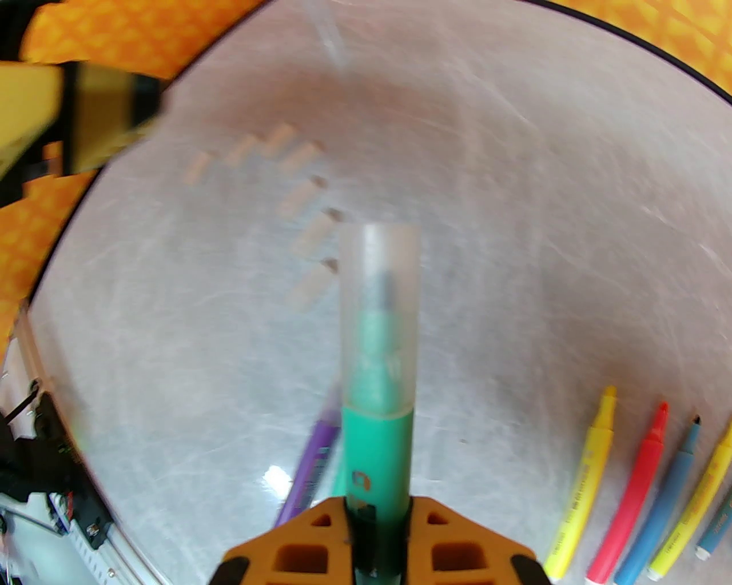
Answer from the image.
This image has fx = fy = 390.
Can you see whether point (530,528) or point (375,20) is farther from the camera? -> Point (375,20)
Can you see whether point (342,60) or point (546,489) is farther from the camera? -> Point (342,60)
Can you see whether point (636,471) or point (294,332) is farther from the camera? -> Point (294,332)
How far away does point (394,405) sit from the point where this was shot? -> Approximately 2.8 inches
